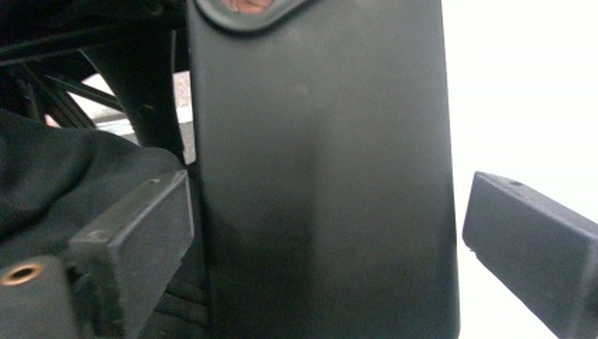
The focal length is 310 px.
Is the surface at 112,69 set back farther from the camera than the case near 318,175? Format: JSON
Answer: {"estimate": true}
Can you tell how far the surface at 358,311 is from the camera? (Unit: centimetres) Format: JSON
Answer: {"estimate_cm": 8.3}
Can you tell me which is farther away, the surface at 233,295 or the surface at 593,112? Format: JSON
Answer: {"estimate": "surface at 593,112"}
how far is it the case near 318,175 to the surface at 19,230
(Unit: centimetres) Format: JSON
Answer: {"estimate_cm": 29.8}
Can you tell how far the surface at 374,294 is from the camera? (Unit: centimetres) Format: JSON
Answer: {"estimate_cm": 8.2}
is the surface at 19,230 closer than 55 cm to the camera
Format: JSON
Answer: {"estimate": true}
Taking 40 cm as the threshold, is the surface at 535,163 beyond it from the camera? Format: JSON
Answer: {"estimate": false}
